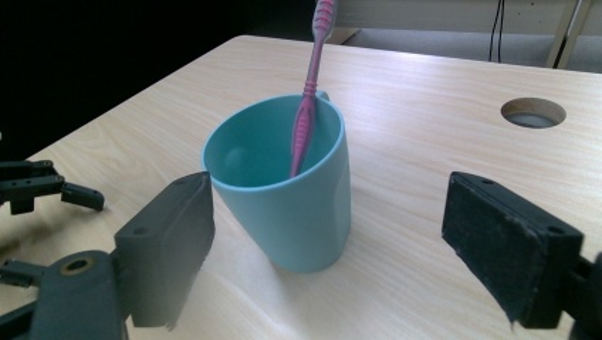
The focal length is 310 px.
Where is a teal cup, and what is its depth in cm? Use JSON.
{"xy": [291, 211], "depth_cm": 16.6}
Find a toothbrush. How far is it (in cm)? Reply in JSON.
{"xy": [324, 27], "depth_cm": 19.9}
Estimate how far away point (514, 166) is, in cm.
25.0
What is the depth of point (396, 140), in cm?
30.5
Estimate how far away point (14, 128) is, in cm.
88.3
